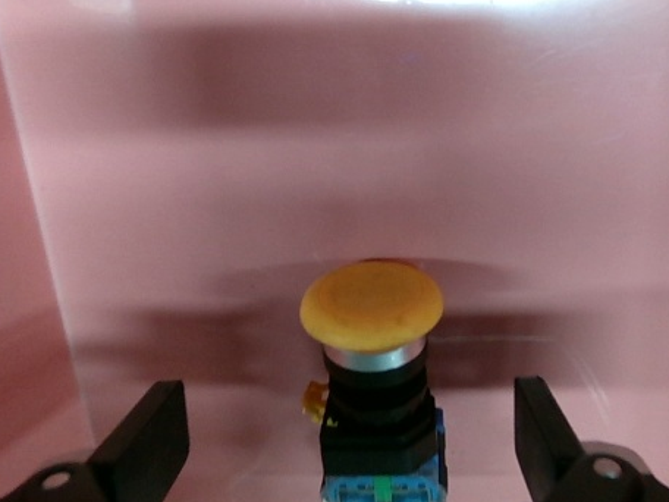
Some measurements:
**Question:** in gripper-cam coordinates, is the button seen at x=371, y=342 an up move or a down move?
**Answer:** up

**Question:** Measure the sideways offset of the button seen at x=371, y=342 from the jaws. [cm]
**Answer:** 0.6 cm to the right

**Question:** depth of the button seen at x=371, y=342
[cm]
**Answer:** 14.6 cm

